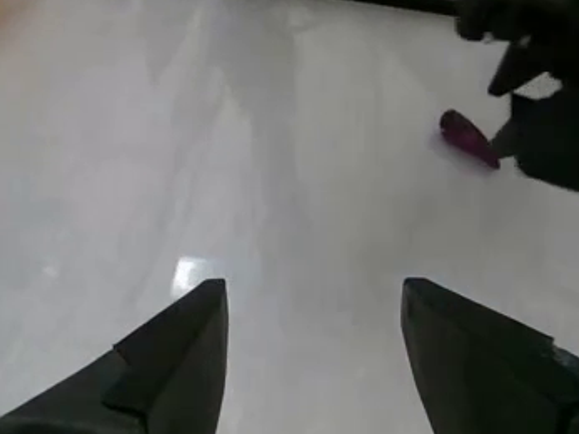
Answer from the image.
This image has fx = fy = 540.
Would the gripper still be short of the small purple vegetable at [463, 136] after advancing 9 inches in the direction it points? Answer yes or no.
Yes.

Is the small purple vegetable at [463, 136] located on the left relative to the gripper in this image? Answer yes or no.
No.

